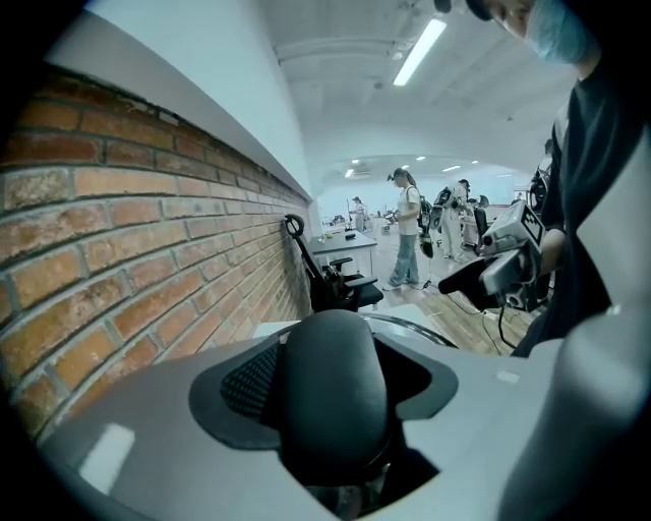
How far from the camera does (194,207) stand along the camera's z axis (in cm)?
32.3

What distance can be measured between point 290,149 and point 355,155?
5.997 feet

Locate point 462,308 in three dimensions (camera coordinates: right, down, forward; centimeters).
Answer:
(160.6, 55.3, 139.2)

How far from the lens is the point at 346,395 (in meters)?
0.064

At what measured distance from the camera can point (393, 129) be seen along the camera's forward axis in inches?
83.94

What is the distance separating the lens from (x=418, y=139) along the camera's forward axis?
2.159 meters

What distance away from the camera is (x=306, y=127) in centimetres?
219.9

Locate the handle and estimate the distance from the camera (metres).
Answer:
(332, 386), 0.069 metres

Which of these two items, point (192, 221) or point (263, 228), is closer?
point (192, 221)

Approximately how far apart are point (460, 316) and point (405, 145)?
2904 mm

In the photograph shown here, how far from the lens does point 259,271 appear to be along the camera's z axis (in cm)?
66.1

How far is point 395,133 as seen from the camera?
215.9cm

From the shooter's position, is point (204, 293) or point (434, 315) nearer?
point (204, 293)

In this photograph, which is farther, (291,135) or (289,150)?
(291,135)

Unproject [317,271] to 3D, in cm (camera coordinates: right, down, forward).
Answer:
(-4.6, 6.6, 103.9)

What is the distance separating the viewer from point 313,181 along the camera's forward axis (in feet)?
8.344

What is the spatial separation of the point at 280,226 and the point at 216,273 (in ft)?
2.325

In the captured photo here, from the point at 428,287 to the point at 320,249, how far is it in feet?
5.419
